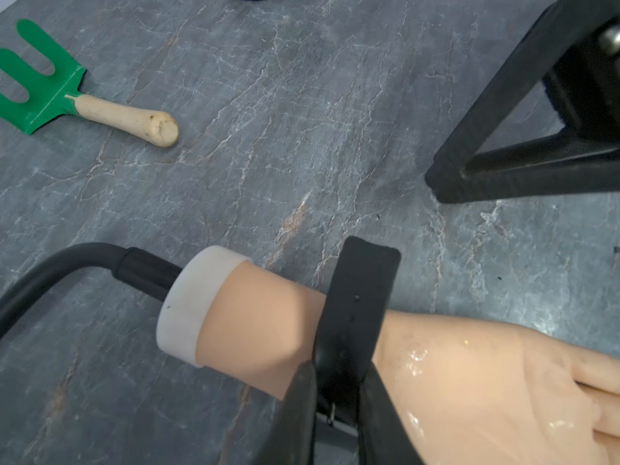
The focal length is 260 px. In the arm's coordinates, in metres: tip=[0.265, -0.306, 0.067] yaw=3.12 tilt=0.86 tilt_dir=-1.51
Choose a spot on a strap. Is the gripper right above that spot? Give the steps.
Strap: at (357, 305)
Going straight down, the gripper lands at: (330, 376)
Gap right in the picture: about 0.011 m
Gap up in the picture: about 0.022 m
Picture right, in the arm's axes = (cos(yaw), sin(yaw)) = (cos(3.12), sin(3.12)) = (-1.000, 0.022)
Picture up, in the arm's axes = (-sin(yaw), cos(yaw)) = (-0.022, -1.000)
Move = gap right * picture right + gap up * picture up = 0.011 * (-1.000, 0.022) + 0.022 * (-0.022, -1.000) = (-0.011, -0.022) m
Target = tip + move = (0.265, -0.306) + (-0.011, -0.022) = (0.254, -0.328) m
Distance to move = sqrt((-0.011)^2 + (-0.022)^2) = 0.025 m
Lined up (within 0.02 m)? 0.025 >= 0.02, so no
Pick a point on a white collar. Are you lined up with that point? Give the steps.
White collar: at (192, 305)
Going straight down, the gripper lands at: (330, 376)
Gap right in the picture: about -0.055 m
Gap up in the picture: about 0.024 m
Picture right, in the arm's axes = (cos(yaw), sin(yaw)) = (cos(3.12), sin(3.12)) = (-1.000, 0.022)
Picture up, in the arm's axes = (-sin(yaw), cos(yaw)) = (-0.022, -1.000)
Move = gap right * picture right + gap up * picture up = -0.055 * (-1.000, 0.022) + 0.024 * (-0.022, -1.000) = (0.054, -0.025) m
Target = tip + move = (0.265, -0.306) + (0.054, -0.025) = (0.319, -0.331) m
Distance to move = sqrt(0.054^2 + (-0.025)^2) = 0.060 m
Lined up (within 0.02 m)? 0.060 >= 0.02, so no
